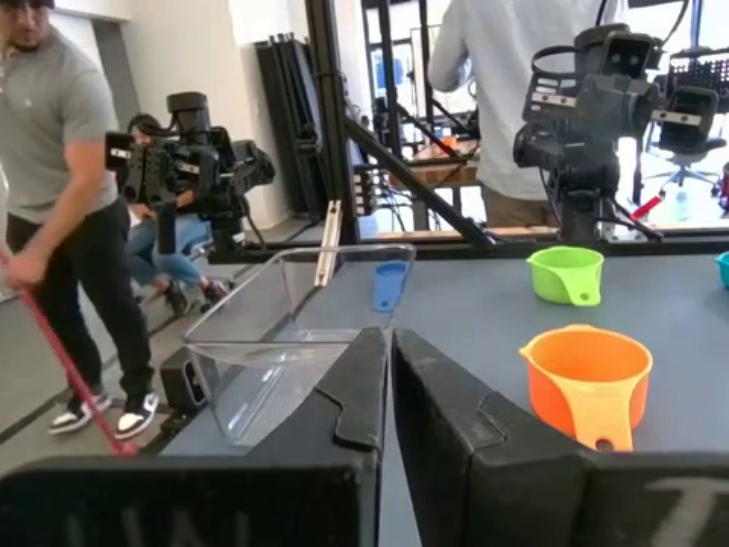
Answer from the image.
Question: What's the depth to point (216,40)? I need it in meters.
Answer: 3.380 m.

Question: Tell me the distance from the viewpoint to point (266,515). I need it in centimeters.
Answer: 3.5 cm.

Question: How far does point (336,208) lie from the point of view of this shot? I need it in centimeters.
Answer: 78.3 cm.

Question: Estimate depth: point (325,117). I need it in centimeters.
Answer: 80.3 cm.

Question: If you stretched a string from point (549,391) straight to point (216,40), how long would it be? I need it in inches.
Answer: 143.9 in.

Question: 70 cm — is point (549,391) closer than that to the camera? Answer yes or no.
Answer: Yes.

